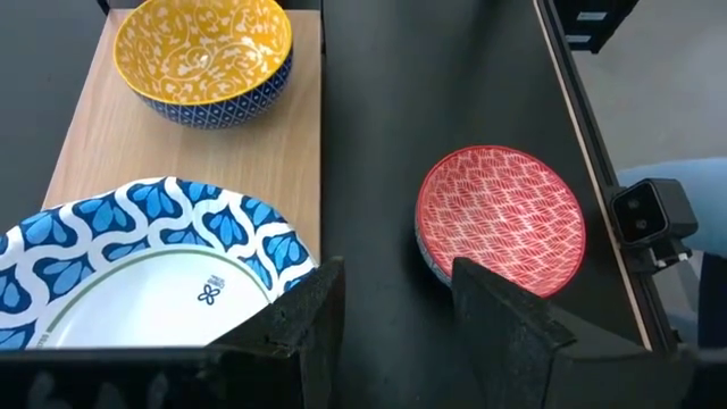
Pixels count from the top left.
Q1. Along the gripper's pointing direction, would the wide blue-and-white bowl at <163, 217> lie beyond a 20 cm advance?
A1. no

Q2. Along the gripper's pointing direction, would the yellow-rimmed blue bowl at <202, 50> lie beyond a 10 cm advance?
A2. yes

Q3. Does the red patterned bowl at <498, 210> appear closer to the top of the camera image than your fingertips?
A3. Yes.

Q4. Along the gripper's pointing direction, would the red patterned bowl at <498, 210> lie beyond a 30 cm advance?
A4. no

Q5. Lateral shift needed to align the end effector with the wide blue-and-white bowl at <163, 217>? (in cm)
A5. 12.4 cm left or so.

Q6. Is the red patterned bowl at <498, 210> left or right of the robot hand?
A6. Hmm, right.

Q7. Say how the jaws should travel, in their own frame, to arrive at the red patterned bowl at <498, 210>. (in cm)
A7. Move 10.1 cm right, 5.3 cm down and 19.7 cm forward.

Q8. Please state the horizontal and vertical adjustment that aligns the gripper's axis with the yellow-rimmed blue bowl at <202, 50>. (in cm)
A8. Shift 14.4 cm left and 7.5 cm up.

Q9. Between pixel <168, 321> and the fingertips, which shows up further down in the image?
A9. In the image, pixel <168, 321> appears further down.

